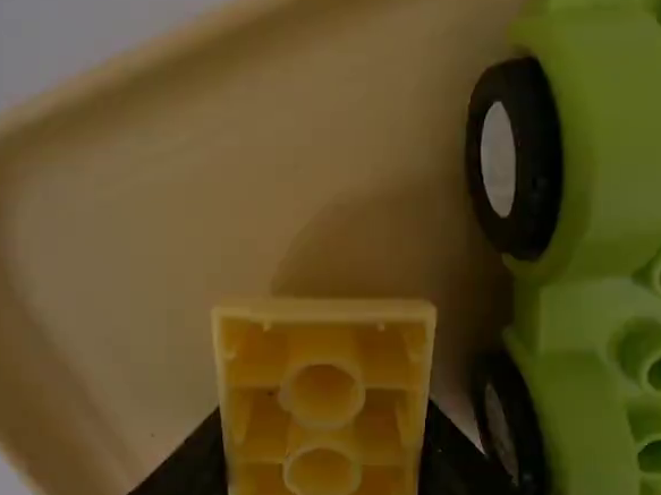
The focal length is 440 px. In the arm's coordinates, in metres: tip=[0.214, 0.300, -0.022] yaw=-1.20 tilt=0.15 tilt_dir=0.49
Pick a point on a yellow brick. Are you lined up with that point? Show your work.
Yellow brick: at (323, 418)
Going straight down, the gripper lands at: (323, 419)
Offset right in the image ≈ 0.000 m
Offset up in the image ≈ 0.017 m
Image right, in the arm's axes = (cos(yaw), sin(yaw)) = (cos(-1.20), sin(-1.20)) = (0.362, -0.932)
Image up, in the arm's axes = (-sin(yaw), cos(yaw)) = (0.932, 0.362)
Move = offset right × image right + offset up × image up = 0.000 × (0.362, -0.932) + 0.017 × (0.932, 0.362) = (0.016, 0.006) m
Target = tip + move = (0.214, 0.300) + (0.016, 0.006) = (0.230, 0.306) m
Length of the move = √(0.016² + 0.006²) = 0.017 m
Lined up (within 0.02 m)? 0.017 < 0.02, so yes
